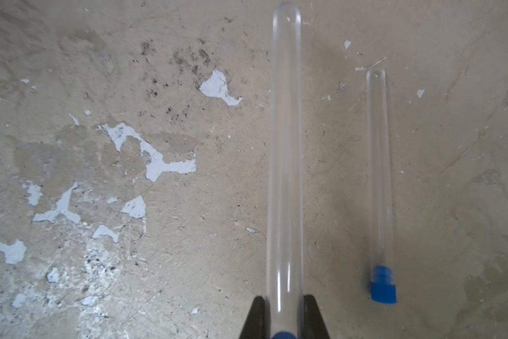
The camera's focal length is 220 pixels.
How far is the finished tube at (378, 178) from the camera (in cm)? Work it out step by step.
Real size: about 16.9 cm
Endpoints: (374, 64), (383, 303)
Apparent size = sqrt((383 - 374)^2 + (303 - 64)^2) = 239 px
Depth = focal length * real size / apparent size = 220 * 16.9 / 239 = 15.6 cm
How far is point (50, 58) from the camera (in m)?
0.155
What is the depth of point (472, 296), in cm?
16.7
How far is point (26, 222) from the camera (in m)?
0.141
